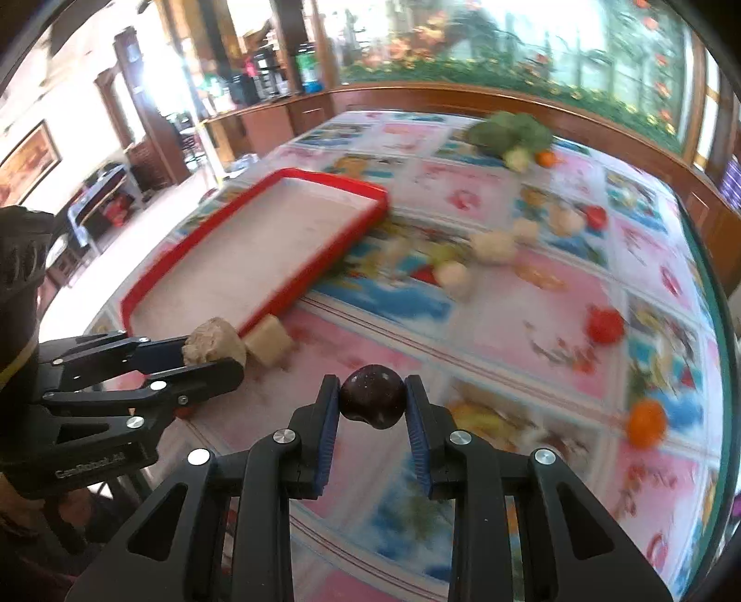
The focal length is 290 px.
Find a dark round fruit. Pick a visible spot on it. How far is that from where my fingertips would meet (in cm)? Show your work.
Where the fingertips would meet: at (370, 387), depth ≈ 12.9 cm
Dark round fruit: at (374, 393), depth ≈ 10.7 cm
Forward = object depth - fingertip depth = 10.7 - 12.9 = -2.2 cm
Right of the fingertips ≈ 0.1 cm
Down from the fingertips ≈ -0.4 cm
Distance = √(forward² + right² + down²) = √((-2.2)² + 0.1² + (-0.4)²) = 2.2 cm
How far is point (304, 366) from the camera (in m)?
0.20
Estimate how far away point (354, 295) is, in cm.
23.8
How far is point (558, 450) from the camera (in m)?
0.14
